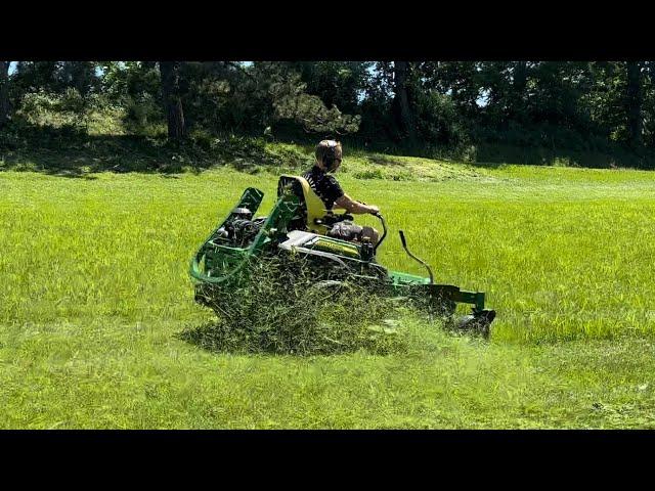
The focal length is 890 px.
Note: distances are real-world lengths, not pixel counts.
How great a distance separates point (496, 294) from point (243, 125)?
2533cm

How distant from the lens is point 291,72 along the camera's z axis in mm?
33594

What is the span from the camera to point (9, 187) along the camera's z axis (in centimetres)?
2317

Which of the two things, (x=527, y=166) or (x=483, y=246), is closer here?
(x=483, y=246)

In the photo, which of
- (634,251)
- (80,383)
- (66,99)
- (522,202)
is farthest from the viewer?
(66,99)

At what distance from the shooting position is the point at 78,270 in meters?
11.4

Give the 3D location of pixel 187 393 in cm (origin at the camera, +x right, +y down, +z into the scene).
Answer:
(-104, 110, 659)

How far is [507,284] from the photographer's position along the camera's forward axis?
37.2ft

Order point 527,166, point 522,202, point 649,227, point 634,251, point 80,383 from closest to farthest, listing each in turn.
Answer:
point 80,383, point 634,251, point 649,227, point 522,202, point 527,166

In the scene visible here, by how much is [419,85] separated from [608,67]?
14.8 meters

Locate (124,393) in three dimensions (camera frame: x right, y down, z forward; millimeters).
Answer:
(-1508, 1098, 6605)

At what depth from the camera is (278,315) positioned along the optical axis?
307 inches

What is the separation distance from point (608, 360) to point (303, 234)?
295cm

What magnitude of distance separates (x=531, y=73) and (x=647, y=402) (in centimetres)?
4649

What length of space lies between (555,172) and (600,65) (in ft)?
60.7

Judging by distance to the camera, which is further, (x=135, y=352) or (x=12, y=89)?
(x=12, y=89)

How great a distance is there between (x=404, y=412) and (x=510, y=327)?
282 cm

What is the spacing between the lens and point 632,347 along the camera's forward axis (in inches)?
334

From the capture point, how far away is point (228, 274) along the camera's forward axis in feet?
25.7

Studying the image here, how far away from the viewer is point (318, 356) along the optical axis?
25.1 ft

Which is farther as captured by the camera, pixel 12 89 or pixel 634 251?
pixel 12 89

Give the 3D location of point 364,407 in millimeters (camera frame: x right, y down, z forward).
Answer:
(272, 1181, 6477)

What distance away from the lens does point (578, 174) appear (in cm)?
3950
